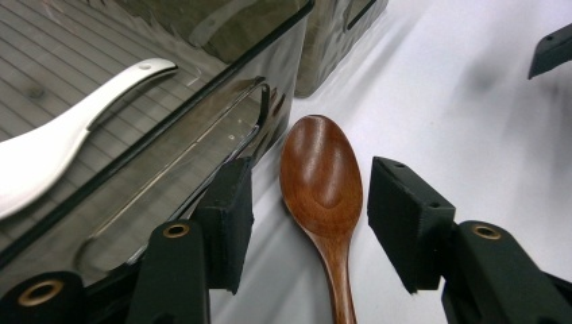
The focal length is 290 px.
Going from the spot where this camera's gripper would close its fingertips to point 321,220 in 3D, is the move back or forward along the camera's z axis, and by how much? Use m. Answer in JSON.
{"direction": "forward", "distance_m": 0.021}

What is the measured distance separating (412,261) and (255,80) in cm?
7.4

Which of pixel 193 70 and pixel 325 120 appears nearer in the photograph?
pixel 325 120

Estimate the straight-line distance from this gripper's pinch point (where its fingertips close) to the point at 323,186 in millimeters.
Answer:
28

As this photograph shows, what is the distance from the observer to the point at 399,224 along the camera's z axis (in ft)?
0.257

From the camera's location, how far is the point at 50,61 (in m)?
0.182

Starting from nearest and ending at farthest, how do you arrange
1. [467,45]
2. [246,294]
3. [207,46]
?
1. [246,294]
2. [207,46]
3. [467,45]

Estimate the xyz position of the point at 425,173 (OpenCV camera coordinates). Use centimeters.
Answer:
(8.2, 0.7, 17.1)

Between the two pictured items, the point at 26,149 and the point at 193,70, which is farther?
the point at 193,70

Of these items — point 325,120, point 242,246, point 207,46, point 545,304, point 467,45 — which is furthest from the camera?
point 467,45

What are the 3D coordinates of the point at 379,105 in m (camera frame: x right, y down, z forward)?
(0.063, -0.038, 0.196)

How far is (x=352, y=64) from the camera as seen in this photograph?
0.216m

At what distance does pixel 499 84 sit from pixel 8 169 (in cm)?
31.2

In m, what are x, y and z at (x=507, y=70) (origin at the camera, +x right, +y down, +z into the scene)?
(0.177, -0.073, 0.231)

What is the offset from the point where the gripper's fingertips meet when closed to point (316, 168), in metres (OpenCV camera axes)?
(0.005, -0.004, 0.029)

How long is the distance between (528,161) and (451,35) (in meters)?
0.125

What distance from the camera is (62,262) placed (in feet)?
0.219

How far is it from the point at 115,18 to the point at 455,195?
255mm

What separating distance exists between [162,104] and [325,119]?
9.7cm

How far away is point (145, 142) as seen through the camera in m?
0.070

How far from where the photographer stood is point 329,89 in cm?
19.9

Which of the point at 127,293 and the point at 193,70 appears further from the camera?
the point at 193,70

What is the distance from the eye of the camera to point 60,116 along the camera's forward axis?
0.157 meters

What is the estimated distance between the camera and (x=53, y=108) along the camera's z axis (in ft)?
0.539

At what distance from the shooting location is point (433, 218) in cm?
6.8

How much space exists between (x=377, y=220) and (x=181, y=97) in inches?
5.45

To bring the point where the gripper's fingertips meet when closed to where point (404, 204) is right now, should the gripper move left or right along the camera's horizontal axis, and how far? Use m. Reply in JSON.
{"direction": "right", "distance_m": 0.021}
